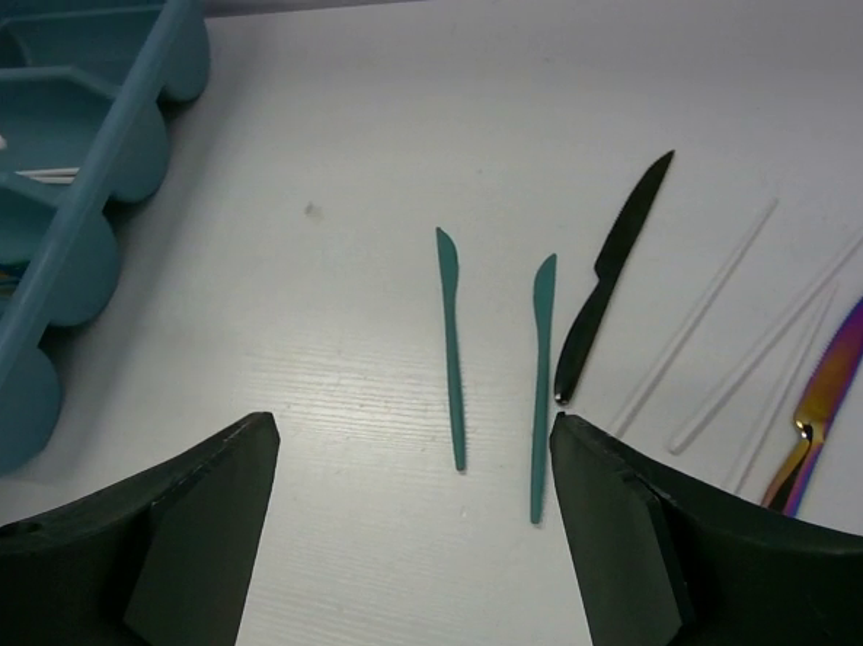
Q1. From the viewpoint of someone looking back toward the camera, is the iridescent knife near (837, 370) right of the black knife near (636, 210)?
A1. no

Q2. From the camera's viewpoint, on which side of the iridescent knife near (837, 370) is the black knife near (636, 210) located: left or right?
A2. left

